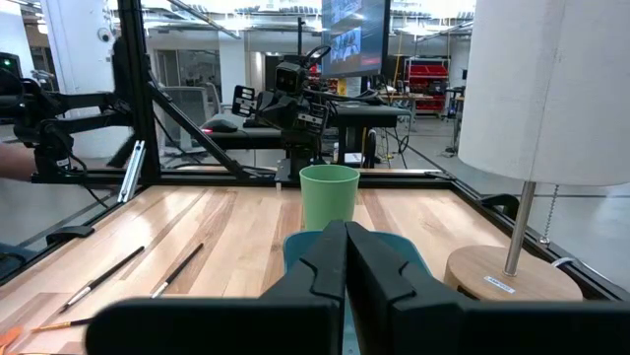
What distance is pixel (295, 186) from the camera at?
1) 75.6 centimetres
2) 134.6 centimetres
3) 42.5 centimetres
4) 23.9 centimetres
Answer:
1
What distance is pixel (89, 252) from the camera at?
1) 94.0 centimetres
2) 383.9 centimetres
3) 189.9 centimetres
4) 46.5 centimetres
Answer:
4
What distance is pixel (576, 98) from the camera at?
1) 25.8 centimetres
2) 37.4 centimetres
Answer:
1
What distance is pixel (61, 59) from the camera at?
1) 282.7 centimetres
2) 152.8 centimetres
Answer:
1
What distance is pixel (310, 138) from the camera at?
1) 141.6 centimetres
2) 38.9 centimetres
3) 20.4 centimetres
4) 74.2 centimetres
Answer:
4
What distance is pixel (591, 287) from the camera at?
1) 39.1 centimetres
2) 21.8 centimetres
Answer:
1
